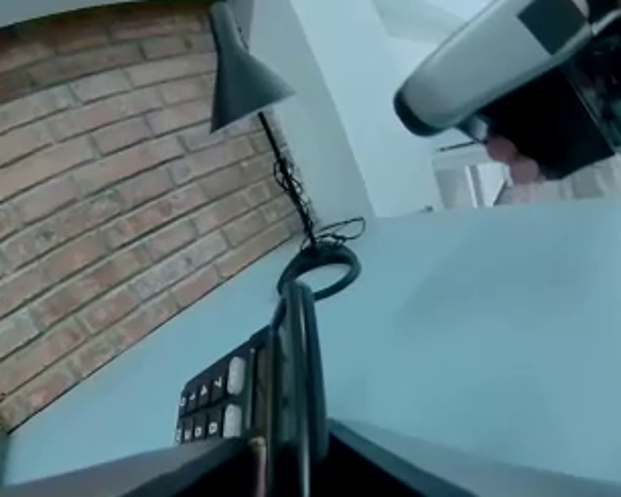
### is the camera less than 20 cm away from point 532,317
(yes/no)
no

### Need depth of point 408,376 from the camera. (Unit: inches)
approximately 10.0 in

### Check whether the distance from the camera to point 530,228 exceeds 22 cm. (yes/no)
yes

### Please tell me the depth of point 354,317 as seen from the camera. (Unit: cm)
approximately 37.1 cm

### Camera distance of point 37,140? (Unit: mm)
approximately 418 mm

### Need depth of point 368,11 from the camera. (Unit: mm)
approximately 827 mm

